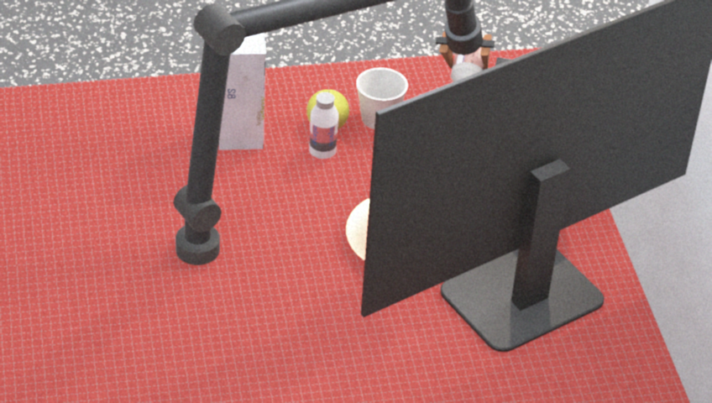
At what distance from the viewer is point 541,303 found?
2.89 m

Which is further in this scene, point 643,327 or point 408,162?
point 643,327

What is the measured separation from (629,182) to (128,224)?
80.1 cm

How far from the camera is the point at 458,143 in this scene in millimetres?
2568

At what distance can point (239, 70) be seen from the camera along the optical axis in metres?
3.02

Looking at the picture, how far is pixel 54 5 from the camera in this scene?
4.79 m

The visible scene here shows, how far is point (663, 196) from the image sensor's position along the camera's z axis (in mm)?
3389

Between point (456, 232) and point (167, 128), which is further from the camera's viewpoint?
point (167, 128)

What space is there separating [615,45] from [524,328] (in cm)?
47.8

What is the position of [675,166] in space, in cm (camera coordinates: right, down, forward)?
(50.5, -5.5, 292.8)

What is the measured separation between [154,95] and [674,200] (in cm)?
94.9

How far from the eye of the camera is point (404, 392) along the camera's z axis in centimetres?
274.9

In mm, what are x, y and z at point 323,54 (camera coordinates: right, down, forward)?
(-82, -373, 4694)

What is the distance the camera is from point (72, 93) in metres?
3.22

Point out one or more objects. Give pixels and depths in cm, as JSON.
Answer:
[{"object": "cup", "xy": [379, 91], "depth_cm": 321.6}, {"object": "box", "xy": [245, 97], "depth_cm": 306.0}]

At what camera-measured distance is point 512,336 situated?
2.83 meters

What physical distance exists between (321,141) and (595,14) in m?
1.94

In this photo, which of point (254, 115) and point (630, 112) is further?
point (254, 115)
